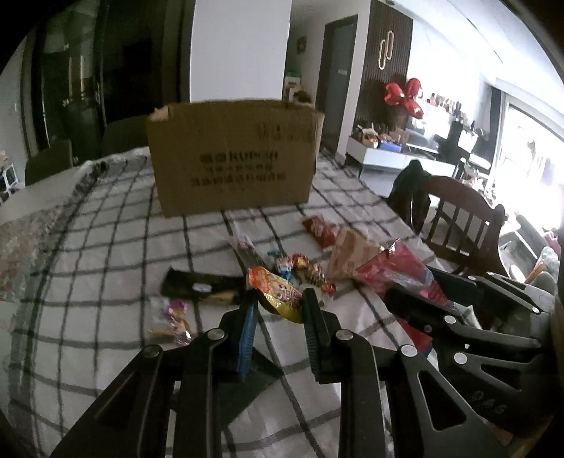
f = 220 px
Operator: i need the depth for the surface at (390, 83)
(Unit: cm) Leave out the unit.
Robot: 177.5
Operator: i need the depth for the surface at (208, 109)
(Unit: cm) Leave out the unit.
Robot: 20.8
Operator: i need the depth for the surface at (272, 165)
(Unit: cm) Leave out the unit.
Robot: 28.4
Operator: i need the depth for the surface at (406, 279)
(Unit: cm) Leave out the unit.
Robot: 12.9
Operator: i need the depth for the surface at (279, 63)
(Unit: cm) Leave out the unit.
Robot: 103.8
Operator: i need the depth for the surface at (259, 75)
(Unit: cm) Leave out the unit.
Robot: 107.2
